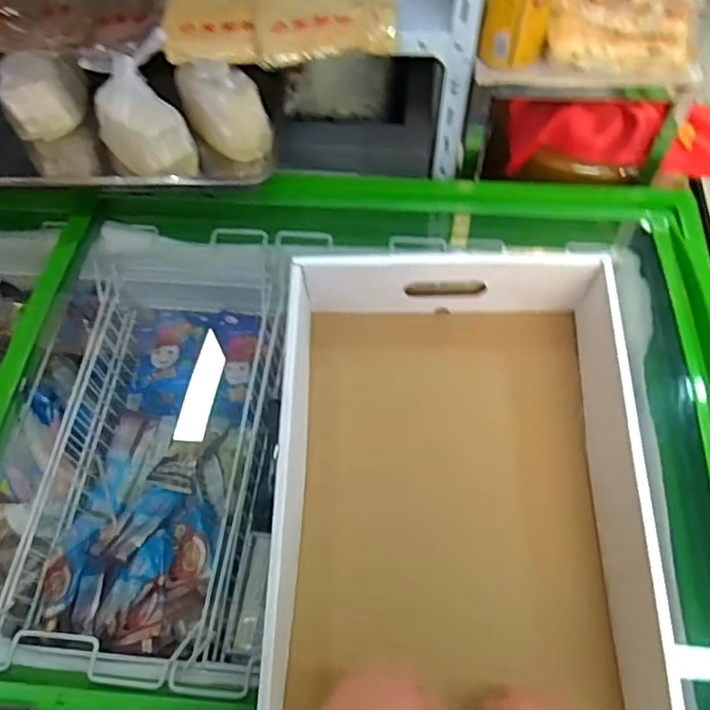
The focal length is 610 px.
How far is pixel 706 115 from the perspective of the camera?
1.003 metres

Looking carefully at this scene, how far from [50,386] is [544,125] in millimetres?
926

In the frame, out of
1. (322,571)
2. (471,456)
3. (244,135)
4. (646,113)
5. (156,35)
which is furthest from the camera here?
(646,113)

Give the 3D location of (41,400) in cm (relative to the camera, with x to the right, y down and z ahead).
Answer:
(-52.6, 7.9, 101.0)

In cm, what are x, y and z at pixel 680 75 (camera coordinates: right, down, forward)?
(42.9, -36.4, 83.3)

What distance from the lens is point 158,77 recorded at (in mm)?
864

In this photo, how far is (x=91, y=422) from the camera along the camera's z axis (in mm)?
1000

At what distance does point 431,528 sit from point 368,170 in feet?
1.840

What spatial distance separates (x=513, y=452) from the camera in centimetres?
68.5

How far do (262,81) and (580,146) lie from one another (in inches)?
20.15

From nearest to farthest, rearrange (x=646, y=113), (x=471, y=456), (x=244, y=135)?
(x=471, y=456) < (x=244, y=135) < (x=646, y=113)

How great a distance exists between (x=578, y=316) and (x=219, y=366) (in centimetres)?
235.9

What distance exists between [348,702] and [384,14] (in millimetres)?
831

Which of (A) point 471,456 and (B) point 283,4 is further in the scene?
(B) point 283,4

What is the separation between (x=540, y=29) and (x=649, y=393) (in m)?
0.497

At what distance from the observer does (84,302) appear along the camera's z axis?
107.0cm

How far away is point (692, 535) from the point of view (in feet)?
2.276

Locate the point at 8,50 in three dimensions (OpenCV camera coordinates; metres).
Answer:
(-0.488, -0.425, 0.887)

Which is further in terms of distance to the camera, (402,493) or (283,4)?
(283,4)

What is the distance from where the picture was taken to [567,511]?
25.44 inches

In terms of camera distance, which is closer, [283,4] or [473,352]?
[473,352]

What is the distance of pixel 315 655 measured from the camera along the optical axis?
1.922ft

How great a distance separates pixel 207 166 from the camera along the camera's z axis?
101.5 centimetres
